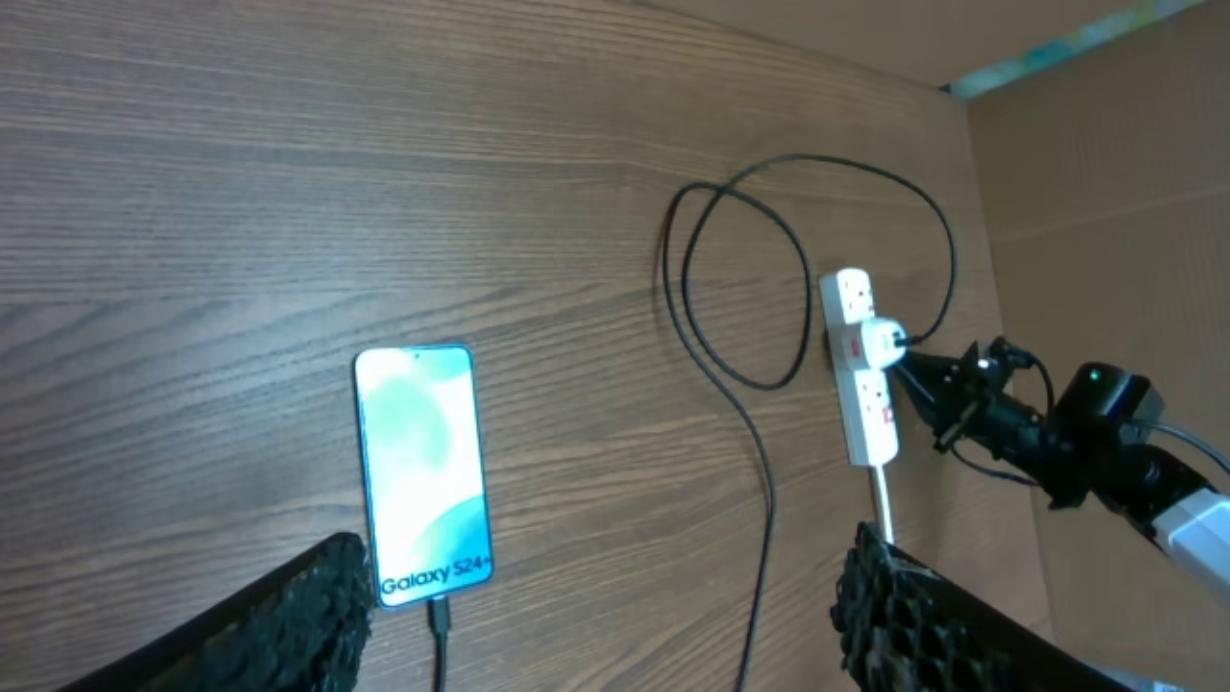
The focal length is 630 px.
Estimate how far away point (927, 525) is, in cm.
73.5
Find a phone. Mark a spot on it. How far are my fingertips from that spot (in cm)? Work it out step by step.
Where the fingertips would meet: at (610, 568), depth ≈ 9.5 cm
Phone: at (419, 435), depth ≈ 39.8 cm
Ahead = object depth − fingertip depth = 39.8 − 9.5 = 30.3 cm
Right of the fingertips ≈ -12.4 cm
Down from the fingertips ≈ 2.2 cm
Total distance = √(ahead² + right² + down²) = √(30.3² + (-12.4)² + 2.2²) = 32.8 cm
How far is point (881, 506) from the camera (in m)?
0.671
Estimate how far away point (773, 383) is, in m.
0.607
